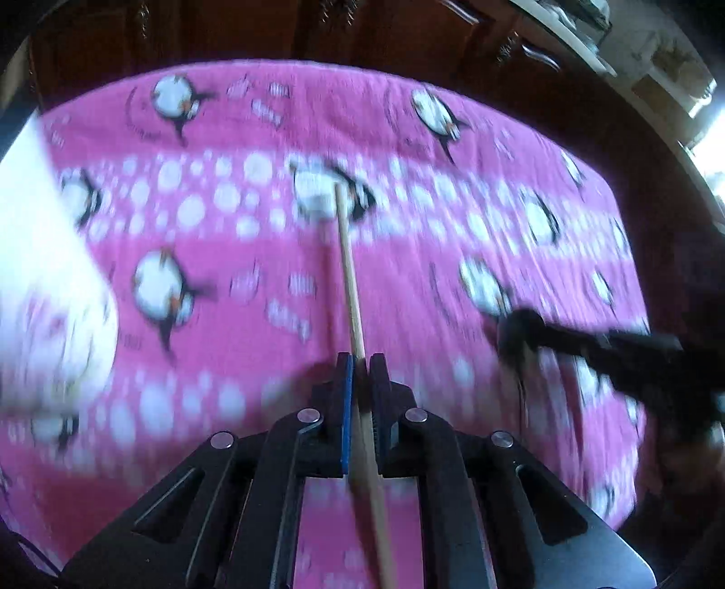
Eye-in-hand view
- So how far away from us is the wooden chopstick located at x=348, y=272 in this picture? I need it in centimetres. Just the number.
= 14.3
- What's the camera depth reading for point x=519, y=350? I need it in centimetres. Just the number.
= 15.8
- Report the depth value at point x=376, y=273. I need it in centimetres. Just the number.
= 15.2
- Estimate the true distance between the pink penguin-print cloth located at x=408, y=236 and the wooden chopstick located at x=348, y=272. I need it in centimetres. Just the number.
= 5.0
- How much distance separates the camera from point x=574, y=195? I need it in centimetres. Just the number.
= 22.6
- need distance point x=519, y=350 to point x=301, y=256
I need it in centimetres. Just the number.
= 14.6
